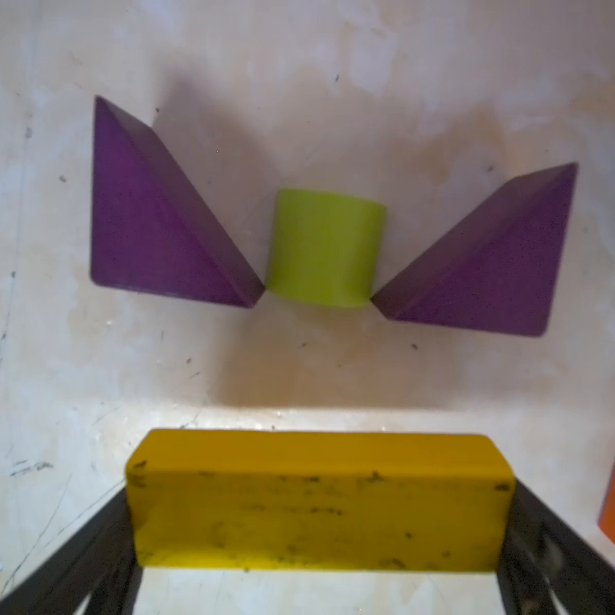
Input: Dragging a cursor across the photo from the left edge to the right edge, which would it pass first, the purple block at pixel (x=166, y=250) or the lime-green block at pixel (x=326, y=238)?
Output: The purple block.
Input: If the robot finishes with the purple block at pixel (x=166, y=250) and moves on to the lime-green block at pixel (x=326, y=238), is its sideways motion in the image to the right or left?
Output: Right.
